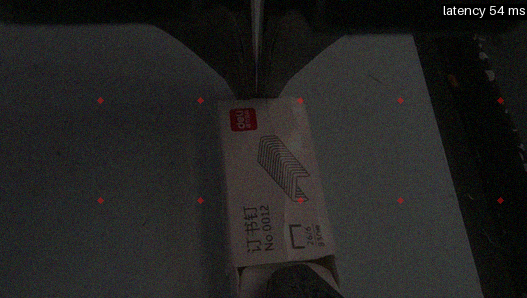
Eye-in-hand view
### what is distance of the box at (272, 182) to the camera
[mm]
About 111 millimeters

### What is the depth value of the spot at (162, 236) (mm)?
About 115 millimeters

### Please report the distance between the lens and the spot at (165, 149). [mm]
About 132 millimeters

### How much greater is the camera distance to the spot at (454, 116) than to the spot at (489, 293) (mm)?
About 51 millimeters

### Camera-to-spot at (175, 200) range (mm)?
About 123 millimeters

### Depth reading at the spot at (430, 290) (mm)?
About 122 millimeters

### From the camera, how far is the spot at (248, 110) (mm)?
About 122 millimeters

